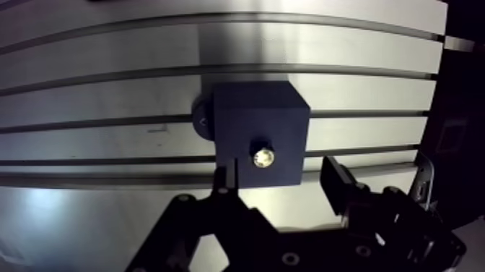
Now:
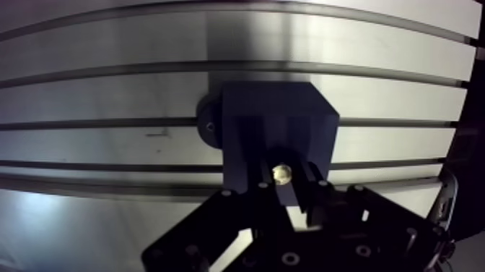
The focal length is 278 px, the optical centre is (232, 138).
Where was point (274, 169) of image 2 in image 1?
[257, 154]
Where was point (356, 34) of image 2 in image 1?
[327, 37]
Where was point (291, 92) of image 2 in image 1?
[271, 90]
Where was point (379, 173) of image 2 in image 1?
[356, 159]
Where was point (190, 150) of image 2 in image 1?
[188, 142]
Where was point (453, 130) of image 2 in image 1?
[425, 118]
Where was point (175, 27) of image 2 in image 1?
[171, 38]
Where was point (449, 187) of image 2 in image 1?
[425, 171]
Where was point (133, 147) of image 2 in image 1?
[136, 143]
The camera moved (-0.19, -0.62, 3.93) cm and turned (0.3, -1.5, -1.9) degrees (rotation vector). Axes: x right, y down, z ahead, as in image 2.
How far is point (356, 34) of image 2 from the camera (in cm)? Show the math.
Match in image 1: (327, 37)
Lens distortion: too large to triangulate
Estimated depth ≈ 20.6 cm
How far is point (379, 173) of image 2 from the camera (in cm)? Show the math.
Match in image 1: (356, 159)
Lens distortion: too large to triangulate
Estimated depth ≈ 27.7 cm
